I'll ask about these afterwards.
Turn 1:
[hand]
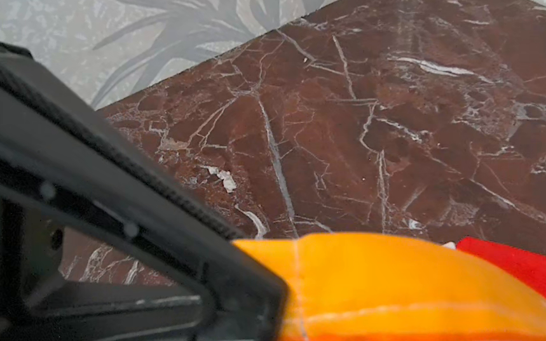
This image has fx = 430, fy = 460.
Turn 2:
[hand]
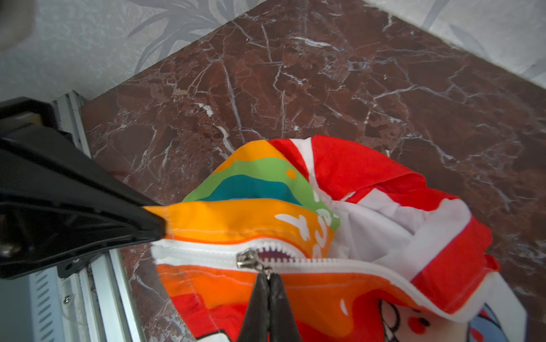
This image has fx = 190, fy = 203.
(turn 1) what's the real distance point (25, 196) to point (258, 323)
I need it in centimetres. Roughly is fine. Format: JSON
{"result_cm": 5}
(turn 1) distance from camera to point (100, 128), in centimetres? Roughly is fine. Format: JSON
{"result_cm": 9}
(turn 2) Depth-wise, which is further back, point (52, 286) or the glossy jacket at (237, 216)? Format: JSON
{"result": "point (52, 286)"}
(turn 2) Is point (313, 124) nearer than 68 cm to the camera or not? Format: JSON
{"result": true}
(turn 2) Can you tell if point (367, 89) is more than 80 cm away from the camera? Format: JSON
{"result": false}
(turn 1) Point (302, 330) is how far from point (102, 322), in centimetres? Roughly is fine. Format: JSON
{"result_cm": 4}
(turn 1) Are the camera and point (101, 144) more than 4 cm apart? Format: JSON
{"result": true}
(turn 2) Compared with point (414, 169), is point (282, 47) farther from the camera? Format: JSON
{"result": true}
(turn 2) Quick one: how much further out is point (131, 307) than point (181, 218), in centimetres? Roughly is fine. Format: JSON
{"result_cm": 15}
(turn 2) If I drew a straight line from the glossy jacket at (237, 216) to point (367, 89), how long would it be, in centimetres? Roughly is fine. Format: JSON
{"result_cm": 37}
